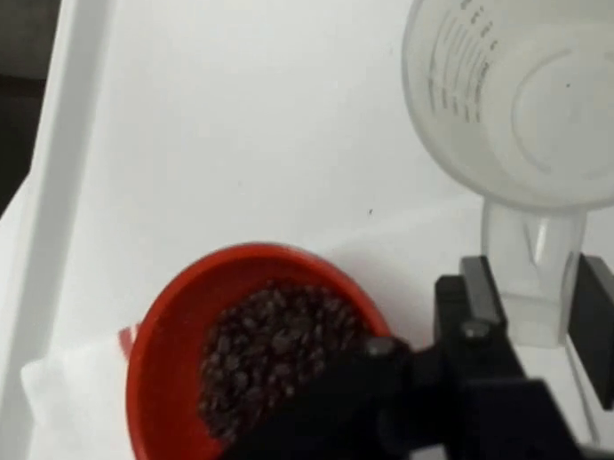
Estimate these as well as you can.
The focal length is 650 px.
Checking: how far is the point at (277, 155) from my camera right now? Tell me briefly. Roughly 43.7 cm.
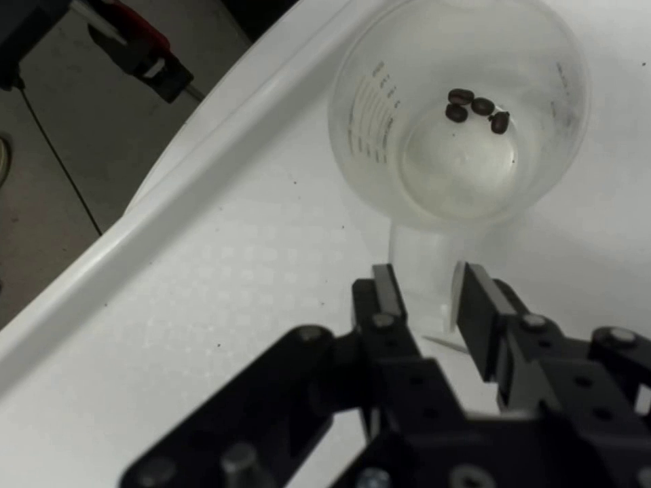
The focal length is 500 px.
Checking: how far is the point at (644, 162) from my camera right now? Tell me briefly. Roughly 24.0 cm.
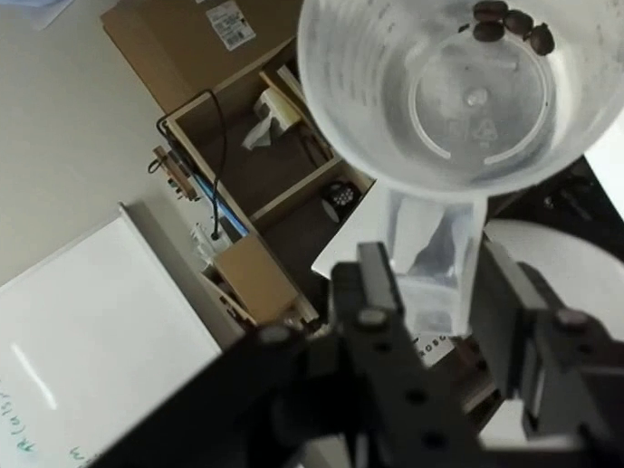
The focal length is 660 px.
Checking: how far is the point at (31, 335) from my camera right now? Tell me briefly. Roughly 225.4 cm.
